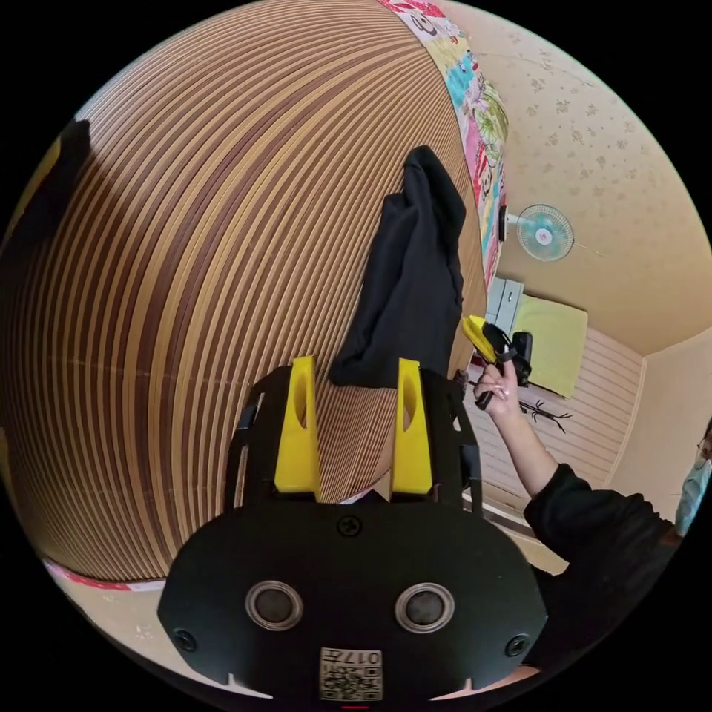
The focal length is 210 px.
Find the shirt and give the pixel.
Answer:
(411, 282)

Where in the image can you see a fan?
(546, 232)

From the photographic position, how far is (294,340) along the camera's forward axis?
0.571ft

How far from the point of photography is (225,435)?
0.14 meters

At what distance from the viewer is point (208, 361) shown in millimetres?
120

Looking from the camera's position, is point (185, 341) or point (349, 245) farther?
point (349, 245)

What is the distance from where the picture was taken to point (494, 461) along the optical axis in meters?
2.24

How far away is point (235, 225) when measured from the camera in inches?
3.92

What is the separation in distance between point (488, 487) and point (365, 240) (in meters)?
3.23

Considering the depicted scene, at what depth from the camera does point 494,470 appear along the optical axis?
7.289ft

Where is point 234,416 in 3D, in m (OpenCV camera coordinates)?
(-0.100, 0.042, 0.148)

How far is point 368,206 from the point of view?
0.18 meters

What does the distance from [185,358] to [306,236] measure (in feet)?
0.41

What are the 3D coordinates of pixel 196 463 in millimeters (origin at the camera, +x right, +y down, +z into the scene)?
(-132, 81, 128)

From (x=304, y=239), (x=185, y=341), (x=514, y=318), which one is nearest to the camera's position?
(x=185, y=341)

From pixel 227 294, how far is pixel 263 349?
5.2 centimetres

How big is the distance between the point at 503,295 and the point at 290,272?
255.5 cm

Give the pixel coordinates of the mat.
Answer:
(223, 222)

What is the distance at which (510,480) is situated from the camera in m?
2.09

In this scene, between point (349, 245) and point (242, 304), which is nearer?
point (242, 304)
